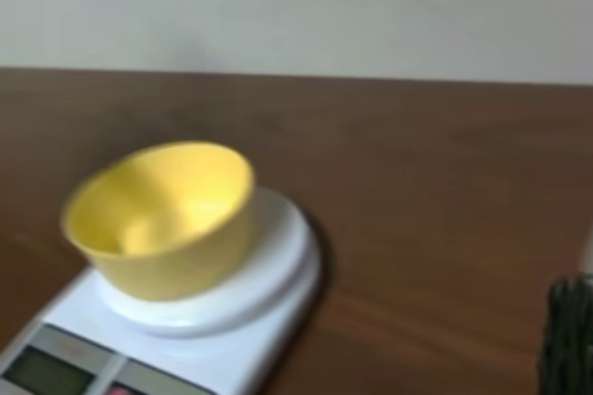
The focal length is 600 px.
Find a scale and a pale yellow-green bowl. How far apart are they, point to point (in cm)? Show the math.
Scale: at (119, 386), depth ~ 32.5 cm
Pale yellow-green bowl: at (156, 222), depth ~ 41.4 cm
Gap in the image plane ~ 7.8 cm
Depth gap = 41.4 - 32.5 = 8.9 cm
Straight-line distance = sqrt(gap in the image plane**2 + depth gap**2) = sqrt(7.8**2 + 8.9**2) = 11.8 cm
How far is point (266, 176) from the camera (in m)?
0.508
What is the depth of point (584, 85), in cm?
51.2
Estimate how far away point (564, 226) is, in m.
0.375
